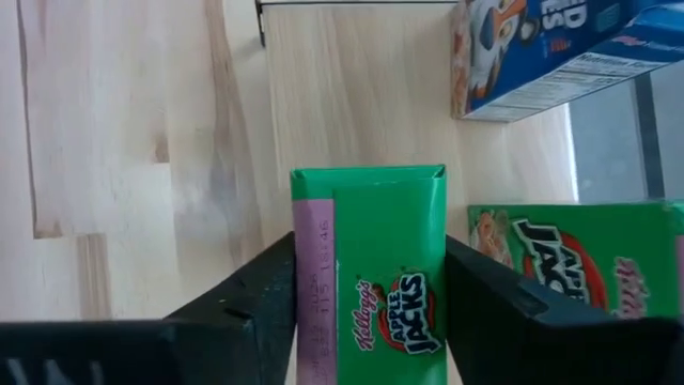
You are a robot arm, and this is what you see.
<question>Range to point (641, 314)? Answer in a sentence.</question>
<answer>In camera coordinates, point (641, 314) has a depth of 0.114m.</answer>
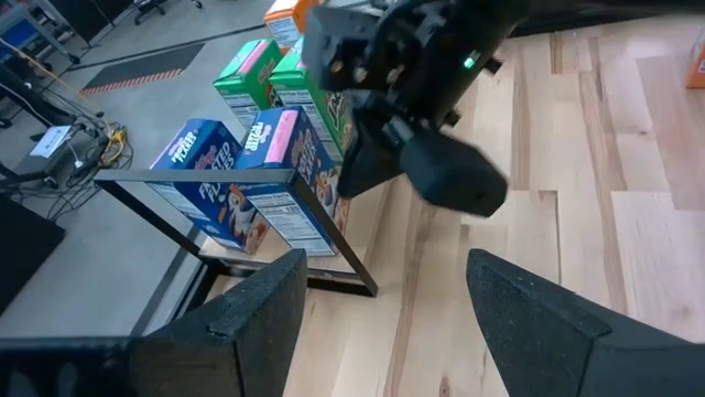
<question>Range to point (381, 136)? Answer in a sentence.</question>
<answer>In camera coordinates, point (381, 136) has a depth of 0.242m.</answer>
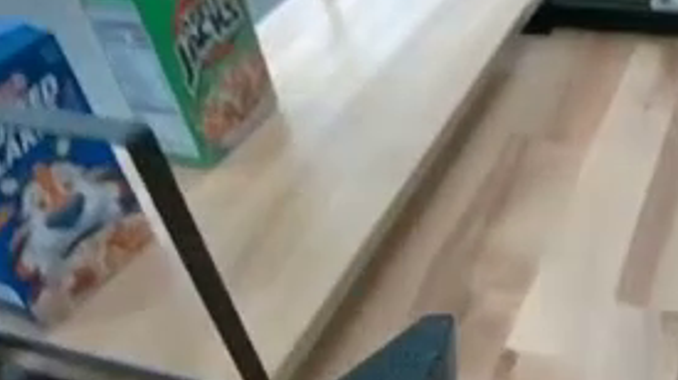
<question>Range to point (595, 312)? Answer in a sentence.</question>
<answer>In camera coordinates, point (595, 312) has a depth of 0.387m.</answer>
